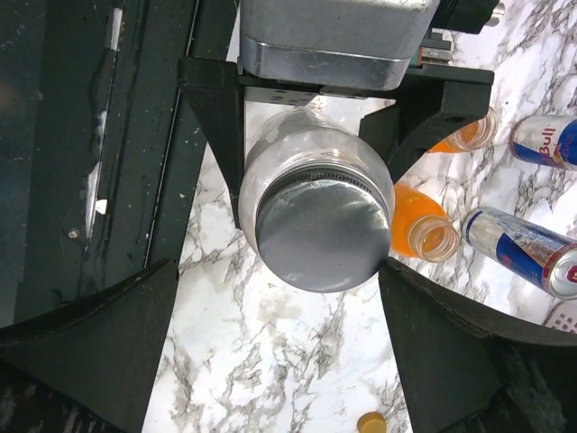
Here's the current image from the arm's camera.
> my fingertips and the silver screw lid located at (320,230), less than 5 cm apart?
yep
